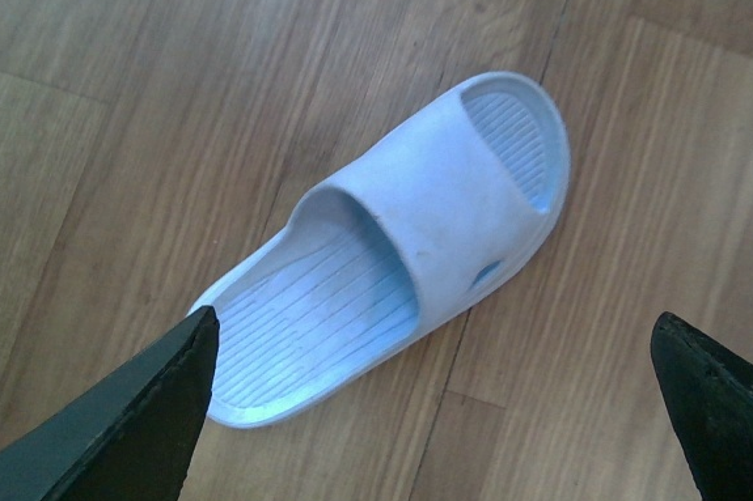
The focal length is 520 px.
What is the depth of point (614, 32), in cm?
31.0
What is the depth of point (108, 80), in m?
0.293
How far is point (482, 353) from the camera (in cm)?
28.7
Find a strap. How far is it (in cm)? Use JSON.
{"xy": [419, 204], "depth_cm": 23.3}
